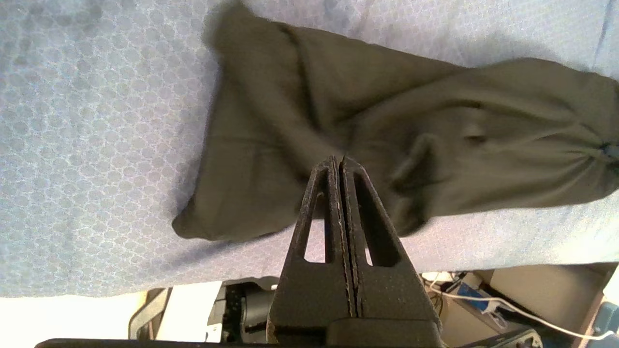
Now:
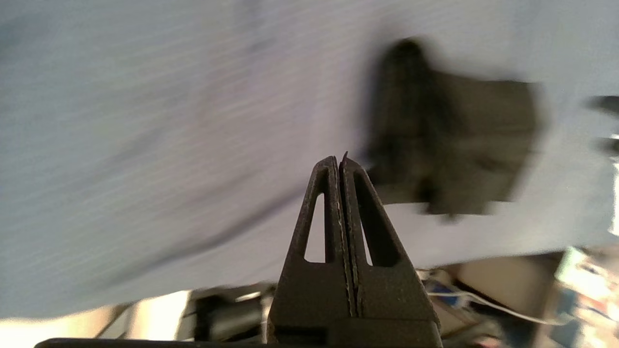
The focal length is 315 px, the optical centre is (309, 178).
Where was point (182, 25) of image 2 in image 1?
out of view
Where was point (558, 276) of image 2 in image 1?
[603, 289]
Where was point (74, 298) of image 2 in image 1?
[132, 281]
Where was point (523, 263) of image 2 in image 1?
[562, 273]
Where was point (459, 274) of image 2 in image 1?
[490, 280]
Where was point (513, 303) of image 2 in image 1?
[547, 313]
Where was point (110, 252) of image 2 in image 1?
[170, 236]
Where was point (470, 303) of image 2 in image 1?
[497, 309]
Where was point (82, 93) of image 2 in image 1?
[156, 68]
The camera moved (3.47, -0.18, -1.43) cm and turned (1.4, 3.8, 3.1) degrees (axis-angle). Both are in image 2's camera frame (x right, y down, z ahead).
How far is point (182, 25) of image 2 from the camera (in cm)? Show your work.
Same point in image 1: out of view, so can't triangulate
Depth ≈ 20.0 cm
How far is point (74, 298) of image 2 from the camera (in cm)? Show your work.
Same point in image 1: (132, 281)
Lens distortion: small
With the camera's turn undone = (132, 281) rotated by (-1.4, -3.8, -3.1) degrees = (108, 304)
Parallax in x = 108 - 74 = 34 px
Pixels from centre = 108 - 309 = -201 px
Depth = (focal length × move right - pixels from centre × move ahead) / parallax = (315 × 3.47 - (-201) × (-1.43)) / 34 = (1093.05 - 287.43) / 34 = 805.62 / 34 = 23.7 cm
